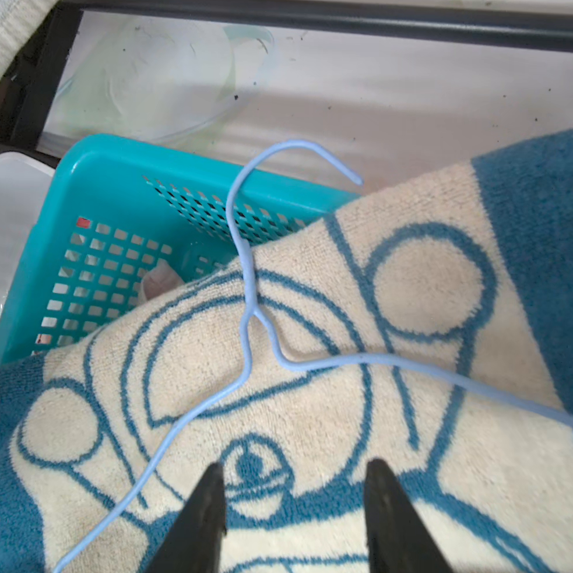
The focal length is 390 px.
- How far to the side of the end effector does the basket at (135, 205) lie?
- left by 0.113 metres
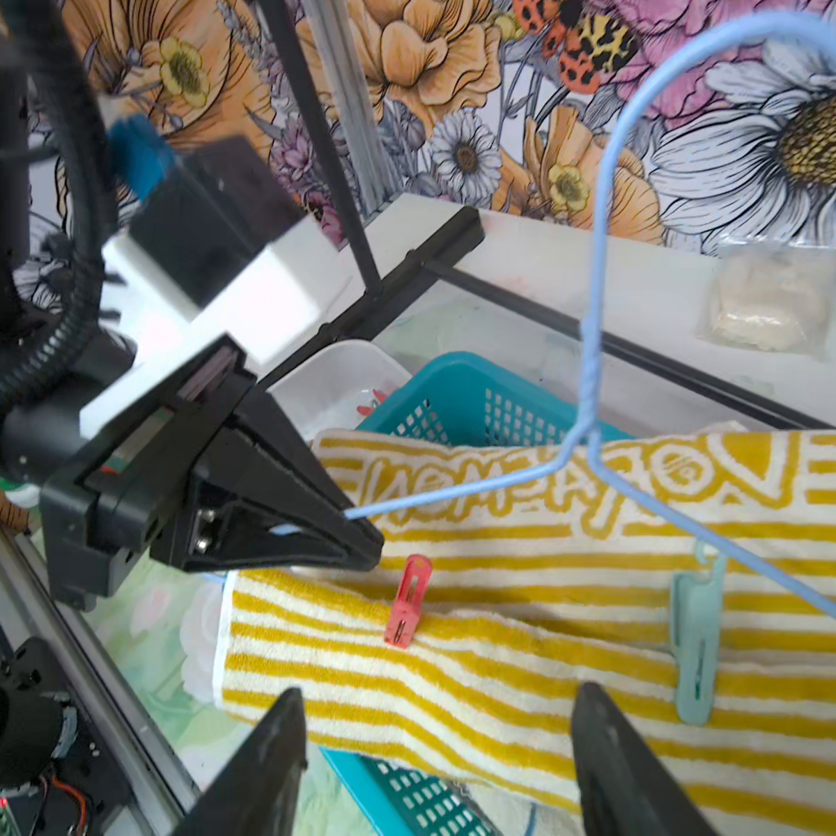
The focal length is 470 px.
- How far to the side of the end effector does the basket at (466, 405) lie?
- right by 0.022 metres
